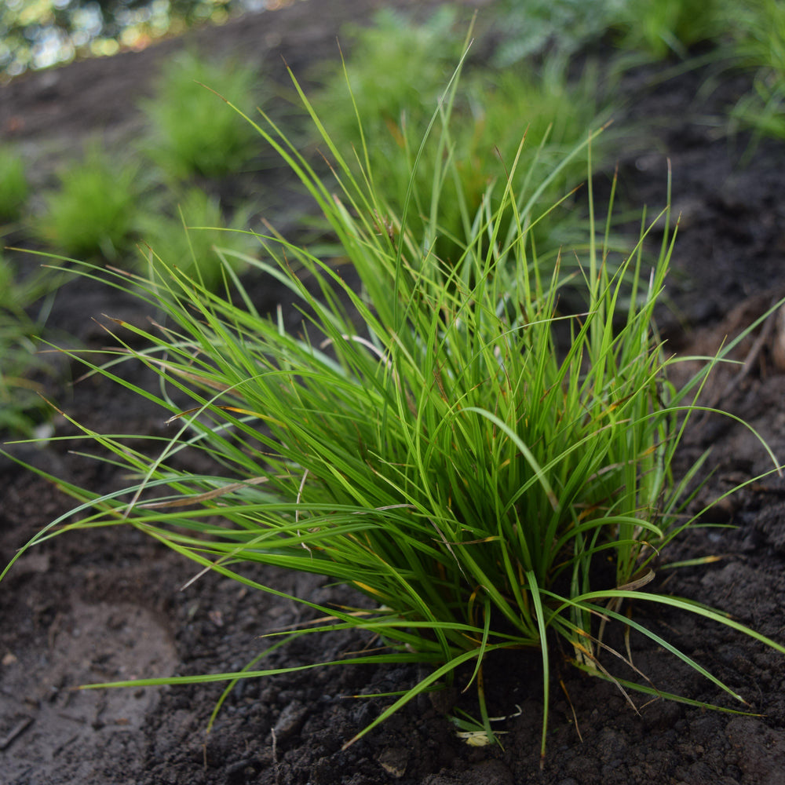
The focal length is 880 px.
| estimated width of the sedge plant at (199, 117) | 0.24m |
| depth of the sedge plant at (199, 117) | 1.73m |
